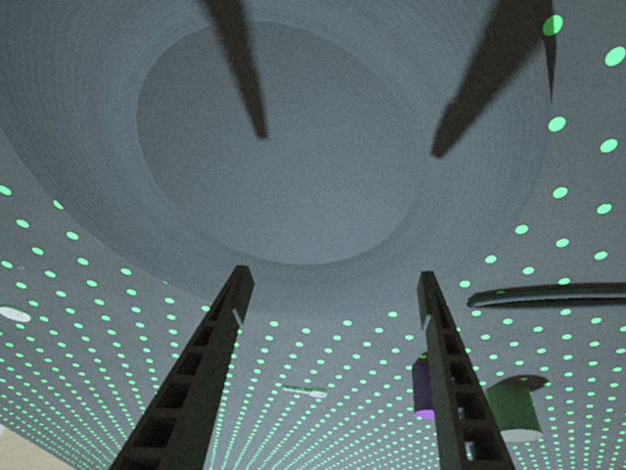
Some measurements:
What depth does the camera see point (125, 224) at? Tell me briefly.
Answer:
Along the camera's viewing axis, point (125, 224) is 7.9 in out.
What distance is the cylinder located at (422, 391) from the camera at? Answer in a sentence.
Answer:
From the lens, the cylinder located at (422, 391) is about 11.4 in away.
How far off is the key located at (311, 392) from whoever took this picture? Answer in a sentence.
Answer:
In this image, the depth of the key located at (311, 392) is roughly 15.4 in.
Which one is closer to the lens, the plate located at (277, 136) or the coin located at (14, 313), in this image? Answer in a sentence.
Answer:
Between the plate located at (277, 136) and the coin located at (14, 313), the one more in the foreground is the plate.
